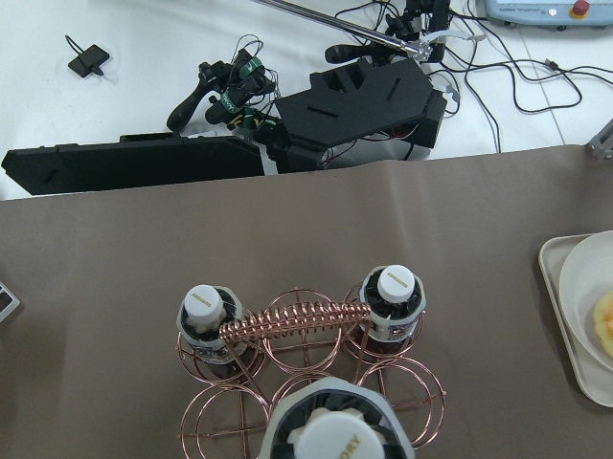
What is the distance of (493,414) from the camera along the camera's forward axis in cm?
53.6

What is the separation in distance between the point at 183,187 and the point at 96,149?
13.6 centimetres

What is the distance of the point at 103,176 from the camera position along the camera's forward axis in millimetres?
707

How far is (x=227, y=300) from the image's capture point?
41.3cm

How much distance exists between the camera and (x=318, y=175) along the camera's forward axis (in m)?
0.68

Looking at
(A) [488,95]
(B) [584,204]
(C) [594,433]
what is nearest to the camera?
(C) [594,433]

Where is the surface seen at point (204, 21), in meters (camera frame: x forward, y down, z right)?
(0.952, -0.451, -0.219)

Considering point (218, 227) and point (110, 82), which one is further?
point (110, 82)

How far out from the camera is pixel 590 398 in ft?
1.75

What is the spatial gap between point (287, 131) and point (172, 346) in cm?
35.0

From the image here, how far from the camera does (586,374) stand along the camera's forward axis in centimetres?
54.9

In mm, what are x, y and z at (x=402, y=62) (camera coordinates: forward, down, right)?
(744, -284, 160)

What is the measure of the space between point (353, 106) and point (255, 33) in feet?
1.22

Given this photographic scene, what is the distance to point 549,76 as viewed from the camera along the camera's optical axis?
34.73 inches

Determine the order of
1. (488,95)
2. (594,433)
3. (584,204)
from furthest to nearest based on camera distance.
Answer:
(488,95), (584,204), (594,433)

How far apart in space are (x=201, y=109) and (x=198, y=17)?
268 mm

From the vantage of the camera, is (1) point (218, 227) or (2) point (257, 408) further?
(1) point (218, 227)

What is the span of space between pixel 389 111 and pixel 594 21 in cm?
57.3

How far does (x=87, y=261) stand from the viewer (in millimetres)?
632

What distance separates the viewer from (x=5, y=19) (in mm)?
970

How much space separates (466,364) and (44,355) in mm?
544

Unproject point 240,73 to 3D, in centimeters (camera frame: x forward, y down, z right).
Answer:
(76.2, -27.2, -11.3)
